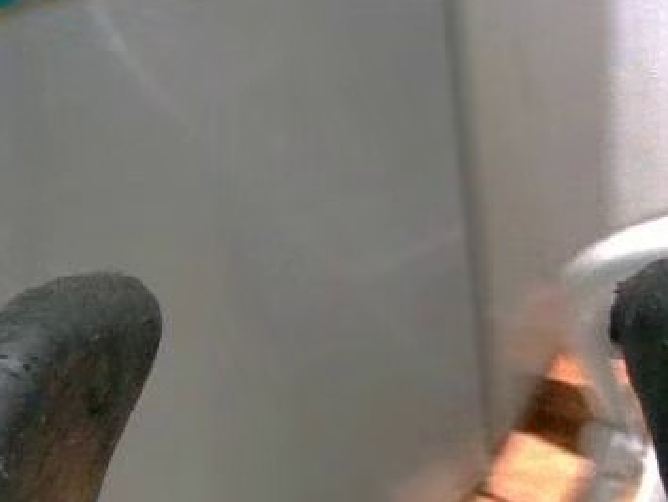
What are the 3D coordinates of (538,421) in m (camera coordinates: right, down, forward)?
(0.238, 0.200, 0.883)

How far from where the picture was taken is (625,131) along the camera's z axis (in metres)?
0.907

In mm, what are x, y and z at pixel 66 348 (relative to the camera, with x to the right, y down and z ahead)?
(-27, 10, 74)

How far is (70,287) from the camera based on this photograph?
0.087 meters

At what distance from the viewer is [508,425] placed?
80.0 cm

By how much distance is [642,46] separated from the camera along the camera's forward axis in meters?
0.846

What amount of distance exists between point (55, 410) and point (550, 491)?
30.66 inches

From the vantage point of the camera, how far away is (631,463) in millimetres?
460

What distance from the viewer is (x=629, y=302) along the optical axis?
3.90 inches

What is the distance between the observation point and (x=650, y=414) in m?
0.095

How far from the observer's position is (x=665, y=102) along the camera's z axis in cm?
86.4

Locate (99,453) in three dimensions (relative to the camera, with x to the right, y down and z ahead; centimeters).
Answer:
(-2.6, 2.3, 8.3)

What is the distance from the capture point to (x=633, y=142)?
0.910 meters
